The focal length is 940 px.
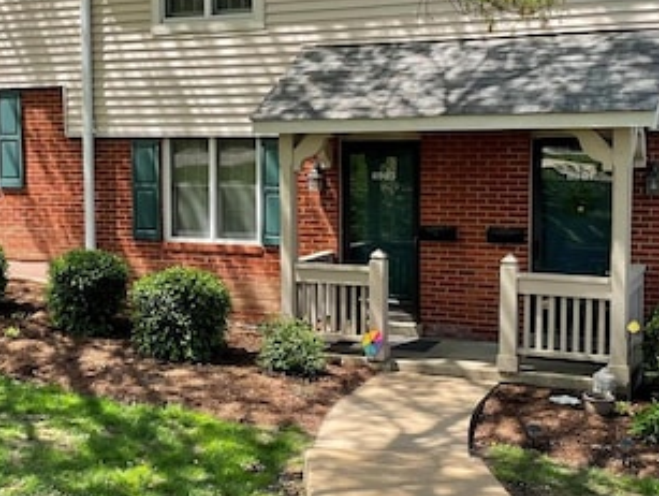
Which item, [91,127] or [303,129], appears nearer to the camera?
[303,129]

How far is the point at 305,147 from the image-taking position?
10018 mm

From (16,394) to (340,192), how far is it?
4.70m

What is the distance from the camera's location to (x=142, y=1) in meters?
12.0

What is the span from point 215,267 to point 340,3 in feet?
11.8

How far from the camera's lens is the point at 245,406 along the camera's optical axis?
8316mm

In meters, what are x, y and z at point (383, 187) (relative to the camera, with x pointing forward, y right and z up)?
(11.27, 0.63, 0.72)

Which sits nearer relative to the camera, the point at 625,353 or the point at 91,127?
the point at 625,353

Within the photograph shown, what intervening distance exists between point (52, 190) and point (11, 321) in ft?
8.39

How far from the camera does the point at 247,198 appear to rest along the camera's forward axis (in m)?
11.8

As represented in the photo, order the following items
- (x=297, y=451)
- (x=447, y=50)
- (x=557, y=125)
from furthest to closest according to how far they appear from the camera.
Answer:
1. (x=447, y=50)
2. (x=557, y=125)
3. (x=297, y=451)

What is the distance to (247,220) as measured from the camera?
1181 centimetres

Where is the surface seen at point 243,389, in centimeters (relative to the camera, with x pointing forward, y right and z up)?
(877, -81, -132)

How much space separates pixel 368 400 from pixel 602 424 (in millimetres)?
2021

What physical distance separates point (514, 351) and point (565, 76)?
8.90 feet

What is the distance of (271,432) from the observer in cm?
769

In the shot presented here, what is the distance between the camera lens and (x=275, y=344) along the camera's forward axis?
9.36 meters

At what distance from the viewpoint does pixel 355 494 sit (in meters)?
6.14

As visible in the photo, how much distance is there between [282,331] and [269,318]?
1.80 meters

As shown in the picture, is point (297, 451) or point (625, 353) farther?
point (625, 353)

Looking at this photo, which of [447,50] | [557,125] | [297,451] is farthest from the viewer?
[447,50]

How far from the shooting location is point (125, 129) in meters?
12.2

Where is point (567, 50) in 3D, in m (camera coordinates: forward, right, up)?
(9.84, 2.44, 2.04)
